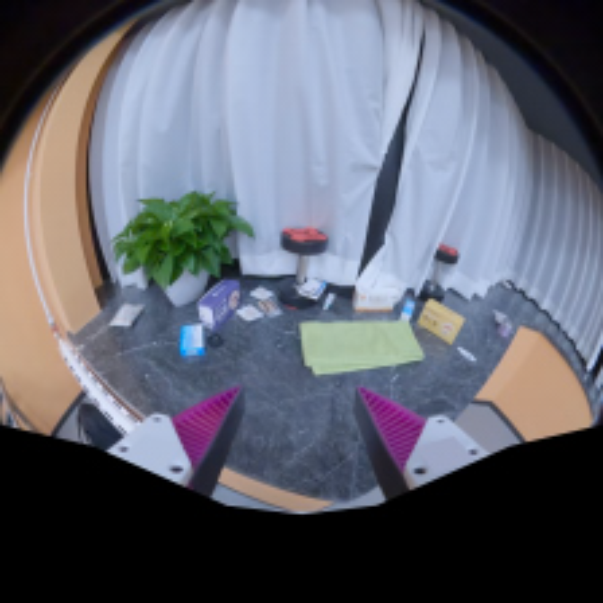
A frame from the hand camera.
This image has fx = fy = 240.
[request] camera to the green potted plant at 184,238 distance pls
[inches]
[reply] 23.3 in, roughly.
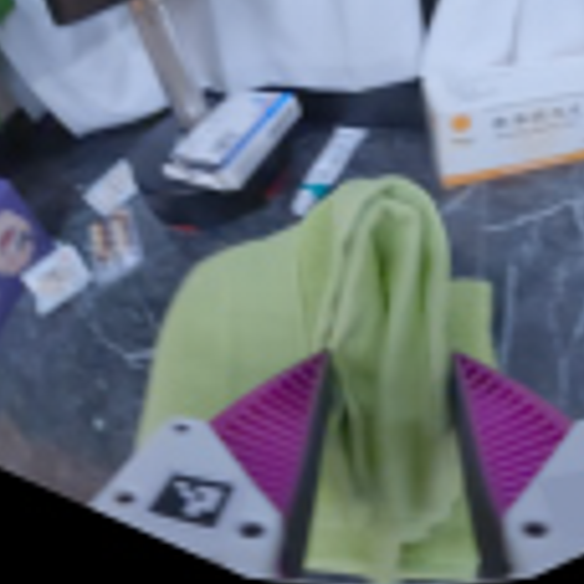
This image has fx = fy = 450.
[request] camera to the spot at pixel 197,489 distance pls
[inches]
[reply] 3.7 in, roughly.
